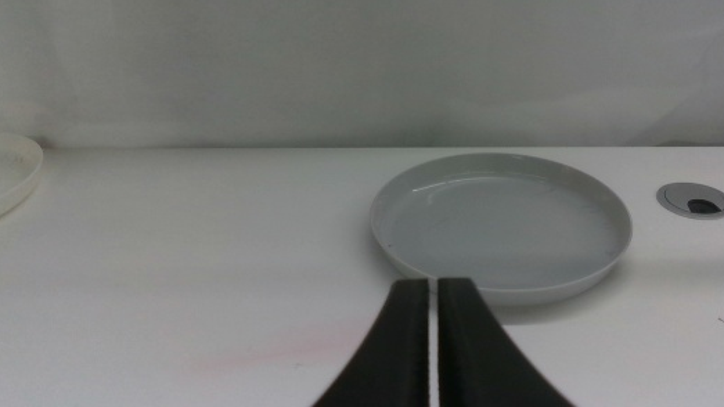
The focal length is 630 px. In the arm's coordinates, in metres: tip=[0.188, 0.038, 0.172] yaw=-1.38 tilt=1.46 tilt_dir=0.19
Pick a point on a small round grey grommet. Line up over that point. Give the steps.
Small round grey grommet: pixel (694, 198)
Going straight down, the gripper lands: below the image
Gap right in the image ≈ 0.223 m
Gap up in the image ≈ 0.346 m
Image right, in the arm's axes = (cos(yaw), sin(yaw)) = (cos(-1.38), sin(-1.38)) = (0.190, -0.982)
Image up, in the arm's axes = (-sin(yaw), cos(yaw)) = (0.982, 0.190)
Move = gap right × image right + gap up × image up = 0.223 × (0.190, -0.982) + 0.346 × (0.982, 0.190) = (0.382, -0.153) m
Goal = tip + move = (0.188, 0.038) + (0.382, -0.153) = (0.570, -0.115) m
Distance to move = √(0.382² + (-0.153)²) = 0.412 m
Lined up already (within 0.02 m)? 0.412 ≥ 0.02, so no
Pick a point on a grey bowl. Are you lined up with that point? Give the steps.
Grey bowl: pixel (503, 227)
Going straight down, the gripper lands: below the image
Gap right in the image ≈ 0.065 m
Gap up in the image ≈ 0.297 m
Image right, in the arm's axes = (cos(yaw), sin(yaw)) = (cos(-1.38), sin(-1.38)) = (0.190, -0.982)
Image up, in the arm's axes = (-sin(yaw), cos(yaw)) = (0.982, 0.190)
Move = gap right × image right + gap up × image up = 0.065 × (0.190, -0.982) + 0.297 × (0.982, 0.190) = (0.304, -0.007) m
Goal = tip + move = (0.188, 0.038) + (0.304, -0.007) = (0.492, 0.031) m
Distance to move = √(0.304² + (-0.007)²) = 0.304 m
Lined up (within 0.02 m)? 0.304 ≥ 0.02, so no
